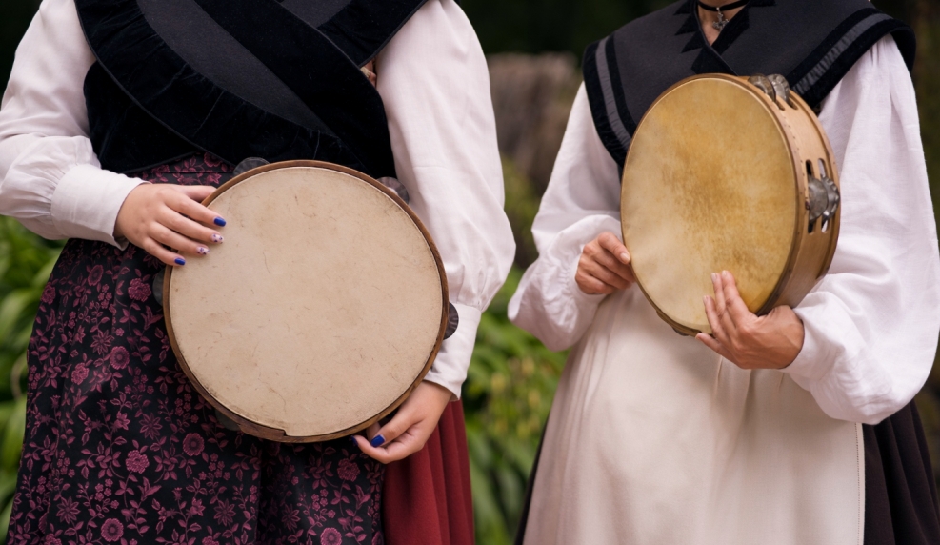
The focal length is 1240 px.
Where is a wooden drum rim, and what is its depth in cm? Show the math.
Position in the image: (277, 432)
Endpoints: (240, 429), (386, 189)
Size in the image = √((386 − 240)² + (429 − 189)²) = 281 px
Actual size ≈ 35.5 cm
Depth = focal length × actual size ÷ size in the image = 1240 × 35.5 ÷ 281 = 156.7 cm
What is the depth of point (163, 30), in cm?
162.3
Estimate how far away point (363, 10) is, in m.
1.65
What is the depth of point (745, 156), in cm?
158.8
